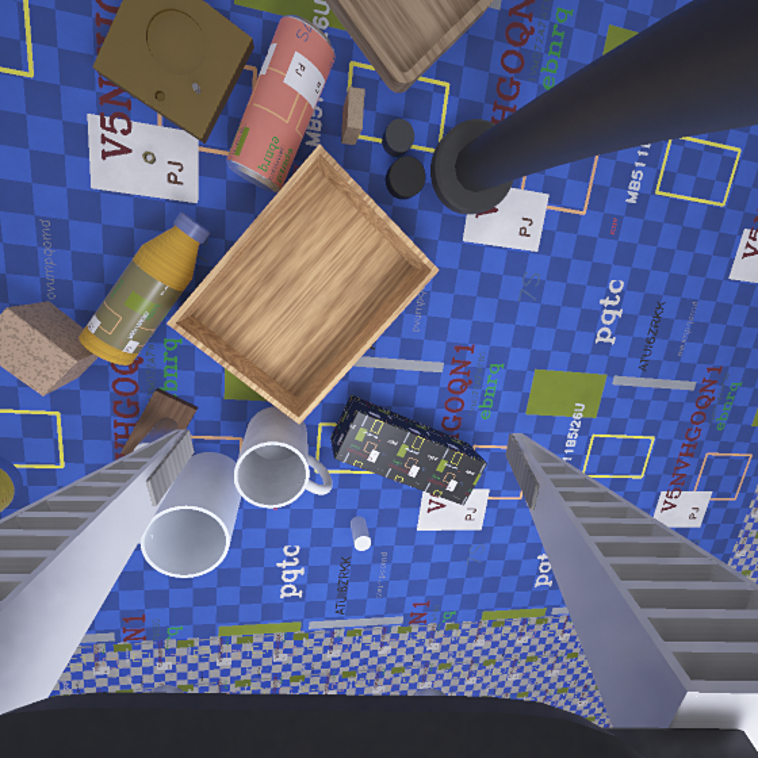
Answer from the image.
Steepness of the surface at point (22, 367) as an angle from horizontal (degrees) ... 0
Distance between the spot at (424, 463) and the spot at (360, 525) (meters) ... 0.126
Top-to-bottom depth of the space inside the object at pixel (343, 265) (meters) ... 0.062
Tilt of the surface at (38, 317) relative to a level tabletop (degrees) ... 90
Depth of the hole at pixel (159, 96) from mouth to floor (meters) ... 0.006
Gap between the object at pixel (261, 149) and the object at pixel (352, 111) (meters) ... 0.022
